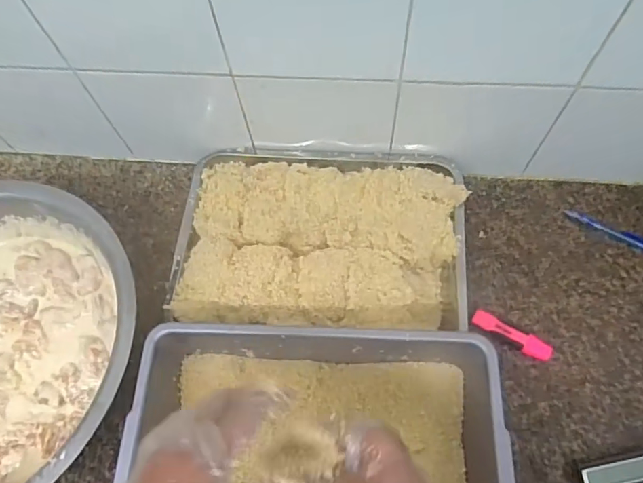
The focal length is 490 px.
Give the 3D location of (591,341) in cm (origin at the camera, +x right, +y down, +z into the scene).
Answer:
(35.4, 13.1, 63.6)

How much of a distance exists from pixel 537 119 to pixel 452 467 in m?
0.47

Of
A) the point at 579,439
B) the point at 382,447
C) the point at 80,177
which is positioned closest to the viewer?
the point at 382,447

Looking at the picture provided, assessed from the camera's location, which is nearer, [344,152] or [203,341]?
[203,341]

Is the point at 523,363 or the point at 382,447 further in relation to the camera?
the point at 523,363

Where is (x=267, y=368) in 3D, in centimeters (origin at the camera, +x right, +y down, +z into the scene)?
(-6.7, 15.7, 60.4)

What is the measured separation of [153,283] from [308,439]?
0.39 metres

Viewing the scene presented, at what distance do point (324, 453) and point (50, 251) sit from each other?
49.6cm

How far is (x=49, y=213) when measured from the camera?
64.4 centimetres

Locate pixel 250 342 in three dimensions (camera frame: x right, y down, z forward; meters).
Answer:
(-0.087, 0.124, 0.599)

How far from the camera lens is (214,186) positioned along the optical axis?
703 millimetres

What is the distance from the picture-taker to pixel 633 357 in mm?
627

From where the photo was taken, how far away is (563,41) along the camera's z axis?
603mm

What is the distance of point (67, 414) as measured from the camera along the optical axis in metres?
0.60

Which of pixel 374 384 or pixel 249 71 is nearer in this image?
pixel 374 384

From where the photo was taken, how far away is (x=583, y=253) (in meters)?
0.69

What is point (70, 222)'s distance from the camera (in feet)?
2.08

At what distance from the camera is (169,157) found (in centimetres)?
78.8

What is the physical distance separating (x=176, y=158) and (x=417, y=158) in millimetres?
386

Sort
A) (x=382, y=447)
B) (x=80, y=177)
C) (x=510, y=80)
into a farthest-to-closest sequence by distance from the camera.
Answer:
(x=80, y=177) > (x=510, y=80) > (x=382, y=447)

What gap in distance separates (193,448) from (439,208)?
0.46 metres

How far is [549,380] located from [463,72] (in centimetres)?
42.9

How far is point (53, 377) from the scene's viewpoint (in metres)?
0.61
